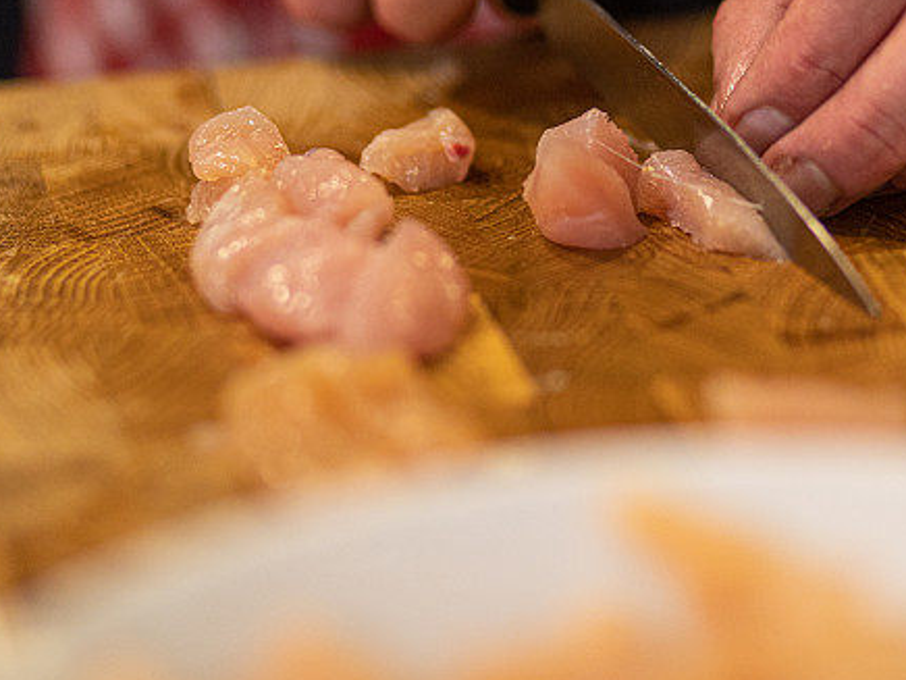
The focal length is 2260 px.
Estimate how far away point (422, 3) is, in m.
0.621
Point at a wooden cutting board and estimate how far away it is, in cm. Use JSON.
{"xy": [553, 348], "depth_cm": 47.3}
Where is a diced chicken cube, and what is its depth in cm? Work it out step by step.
Location: (703, 206)
Edge pixels: (643, 167), (784, 256)
Size in pixels = √((784 − 643)² + (256 − 167)²) = 167 px
Physical size ≈ 3.8 cm
Distance = focal length × physical size / size in pixels = 2260 × 3.8 / 167 = 51.4 cm
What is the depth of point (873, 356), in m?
0.468
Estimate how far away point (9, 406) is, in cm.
44.8
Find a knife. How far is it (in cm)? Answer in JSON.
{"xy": [661, 105], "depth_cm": 54.4}
